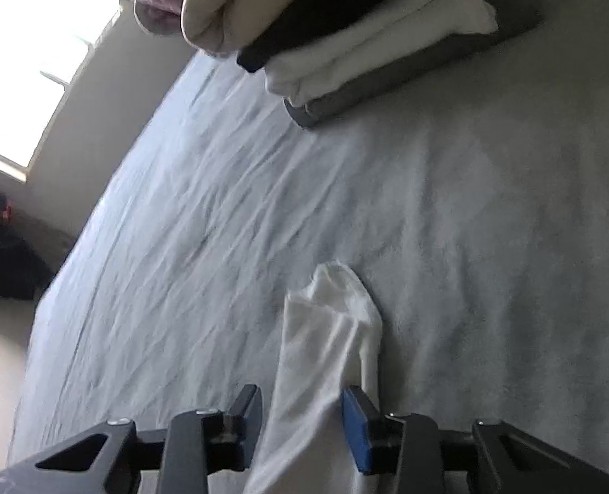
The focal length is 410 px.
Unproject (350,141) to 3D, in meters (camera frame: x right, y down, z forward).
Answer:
(0.030, -0.069, 0.259)

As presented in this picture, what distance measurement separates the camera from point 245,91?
1.658 ft

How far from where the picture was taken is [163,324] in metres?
0.357

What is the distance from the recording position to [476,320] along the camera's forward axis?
0.132 metres

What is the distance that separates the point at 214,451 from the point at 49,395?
2.840ft

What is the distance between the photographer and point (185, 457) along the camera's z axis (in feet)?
0.228

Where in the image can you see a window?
(5, 59)

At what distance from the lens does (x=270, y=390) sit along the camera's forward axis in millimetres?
198

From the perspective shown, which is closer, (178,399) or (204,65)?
(178,399)

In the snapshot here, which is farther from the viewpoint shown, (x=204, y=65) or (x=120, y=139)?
(x=120, y=139)

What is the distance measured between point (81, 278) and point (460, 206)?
1034 mm

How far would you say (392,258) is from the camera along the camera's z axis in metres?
0.179

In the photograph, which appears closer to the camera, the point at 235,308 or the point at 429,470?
the point at 429,470

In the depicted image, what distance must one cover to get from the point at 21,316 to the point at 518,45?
9.219 ft

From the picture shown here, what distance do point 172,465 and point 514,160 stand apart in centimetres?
16.0

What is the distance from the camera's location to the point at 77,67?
2.012 m

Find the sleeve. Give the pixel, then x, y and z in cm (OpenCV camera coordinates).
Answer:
(329, 349), at (1.0, 3.9, 15.5)

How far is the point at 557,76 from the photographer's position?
0.149 meters

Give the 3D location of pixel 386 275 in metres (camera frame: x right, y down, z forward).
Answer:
(0.036, 0.012, 0.176)
